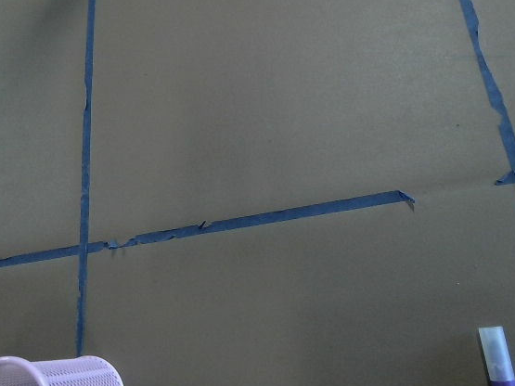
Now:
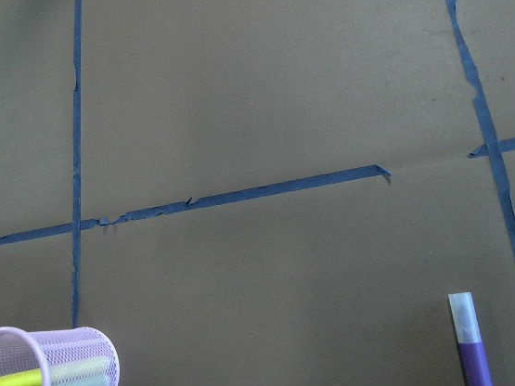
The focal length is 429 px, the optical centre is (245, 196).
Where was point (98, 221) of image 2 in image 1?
[107, 244]
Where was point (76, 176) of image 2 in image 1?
[84, 197]
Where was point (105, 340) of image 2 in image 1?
[111, 371]
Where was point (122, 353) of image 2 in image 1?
[129, 383]
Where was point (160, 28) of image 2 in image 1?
[175, 48]
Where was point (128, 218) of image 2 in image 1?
[138, 241]
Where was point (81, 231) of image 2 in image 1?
[88, 254]
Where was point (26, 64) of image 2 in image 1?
[36, 82]
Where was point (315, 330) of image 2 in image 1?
[336, 364]
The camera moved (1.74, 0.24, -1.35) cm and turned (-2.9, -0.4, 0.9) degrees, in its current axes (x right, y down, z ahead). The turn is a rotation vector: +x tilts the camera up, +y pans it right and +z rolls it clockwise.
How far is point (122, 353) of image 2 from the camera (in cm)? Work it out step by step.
Match in image 1: (129, 383)
Lens distortion: small
Without the rotation = (129, 383) rotated by (2.9, 0.4, -0.9) degrees = (137, 359)
Disparity in x = 137 - 122 = 15 px
Pixels from centre = 137 - 245 = -108 px
Depth = (focal length * move right - pixels from centre * move ahead) / disparity = (429 * 1.74 - (-108) * (-1.35)) / 15 = (746.46 - 145.8) / 15 = 600.66 / 15 = 40.0 cm
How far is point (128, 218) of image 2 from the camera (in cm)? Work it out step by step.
Match in image 1: (138, 241)
Lens distortion: small
Without the rotation = (138, 241) rotated by (2.9, 0.4, -0.9) degrees = (142, 221)
Disparity in x = 142 - 128 = 14 px
Pixels from centre = 142 - 245 = -103 px
Depth = (focal length * move right - pixels from centre * move ahead) / disparity = (429 * 1.74 - (-103) * (-1.35)) / 14 = (746.46 - 139.05) / 14 = 607.41 / 14 = 43.4 cm
